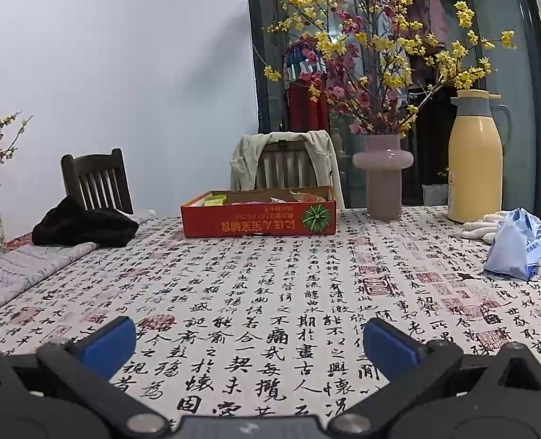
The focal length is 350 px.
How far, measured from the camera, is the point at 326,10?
81.1cm

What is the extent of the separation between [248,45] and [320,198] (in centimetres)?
168.5

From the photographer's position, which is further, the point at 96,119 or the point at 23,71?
the point at 96,119

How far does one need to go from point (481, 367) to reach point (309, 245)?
58.0 cm

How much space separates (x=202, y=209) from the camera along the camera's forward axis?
0.730 m

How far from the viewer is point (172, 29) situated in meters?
2.029

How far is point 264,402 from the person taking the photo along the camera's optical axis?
0.817 ft

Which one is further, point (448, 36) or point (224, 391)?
point (448, 36)

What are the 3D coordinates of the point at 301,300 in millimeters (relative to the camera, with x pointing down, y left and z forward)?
(100, -39, 426)

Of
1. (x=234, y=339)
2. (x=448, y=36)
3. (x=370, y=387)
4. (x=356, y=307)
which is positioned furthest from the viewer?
(x=448, y=36)

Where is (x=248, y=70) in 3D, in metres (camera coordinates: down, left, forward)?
(-0.982, 0.132, 2.158)

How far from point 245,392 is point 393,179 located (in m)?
0.655

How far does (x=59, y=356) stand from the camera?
0.072 m

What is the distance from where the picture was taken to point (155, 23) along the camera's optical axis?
194.1 centimetres

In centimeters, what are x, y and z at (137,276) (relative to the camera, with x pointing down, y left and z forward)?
(9.2, 21.4, 53.6)

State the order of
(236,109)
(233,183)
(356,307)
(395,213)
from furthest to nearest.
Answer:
(236,109) > (233,183) > (395,213) > (356,307)

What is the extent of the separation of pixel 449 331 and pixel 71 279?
57.2 centimetres

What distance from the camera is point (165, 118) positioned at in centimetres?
212.4

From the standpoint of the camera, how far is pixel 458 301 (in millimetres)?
380

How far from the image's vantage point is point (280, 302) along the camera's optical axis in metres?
0.425

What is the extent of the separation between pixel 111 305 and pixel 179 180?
6.103ft

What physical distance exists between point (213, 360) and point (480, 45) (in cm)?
273.1

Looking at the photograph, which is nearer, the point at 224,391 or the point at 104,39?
the point at 224,391
